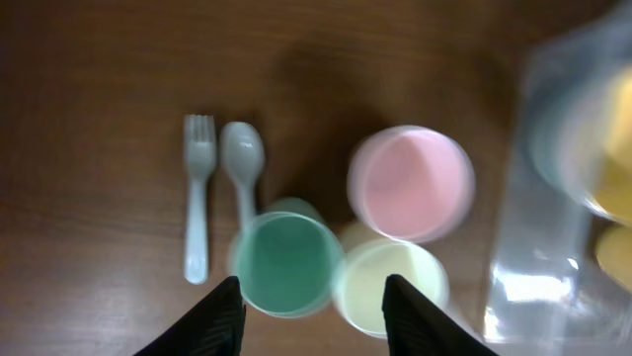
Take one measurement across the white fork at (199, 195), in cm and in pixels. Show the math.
True size ≈ 15.9 cm
Edge pixels: (199, 283), (200, 115)
Apparent size = √((200 - 199)² + (283 - 115)²) = 168 px
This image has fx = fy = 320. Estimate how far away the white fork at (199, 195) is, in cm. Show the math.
Depth = focal length · true size / apparent size = 320 · 15.9 / 168 = 30.3 cm
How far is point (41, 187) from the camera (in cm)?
29.3
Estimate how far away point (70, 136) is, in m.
0.285
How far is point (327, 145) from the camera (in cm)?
29.1
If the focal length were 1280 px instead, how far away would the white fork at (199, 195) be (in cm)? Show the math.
Depth = focal length · true size / apparent size = 1280 · 15.9 / 168 = 121.1 cm
